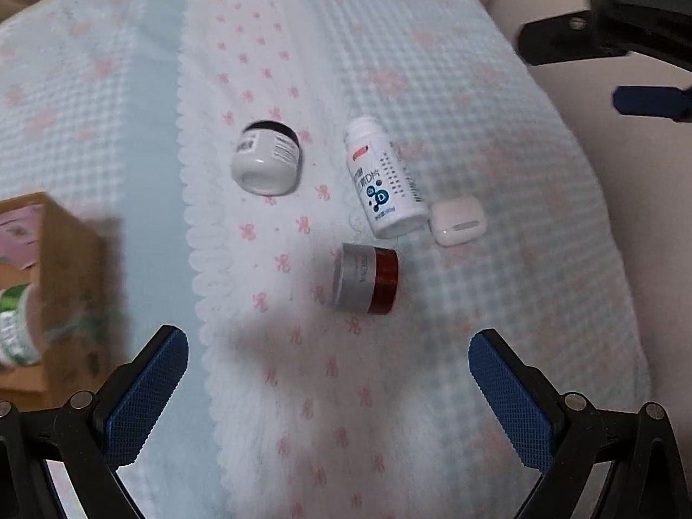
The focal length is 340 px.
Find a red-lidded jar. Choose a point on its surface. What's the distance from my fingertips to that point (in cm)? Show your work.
Where the fingertips would meet: at (329, 328), depth ≈ 13.1 cm
Red-lidded jar: at (366, 279), depth ≈ 23.6 cm
Ahead = object depth - fingertip depth = 23.6 - 13.1 = 10.5 cm
Right of the fingertips ≈ 2.6 cm
Down from the fingertips ≈ -0.8 cm
Total distance = √(ahead² + right² + down²) = √(10.5² + 2.6² + (-0.8)²) = 10.8 cm
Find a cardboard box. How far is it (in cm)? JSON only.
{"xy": [58, 251], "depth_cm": 17.9}
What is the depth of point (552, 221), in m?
0.344
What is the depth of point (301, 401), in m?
0.232
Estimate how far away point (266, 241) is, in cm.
27.8
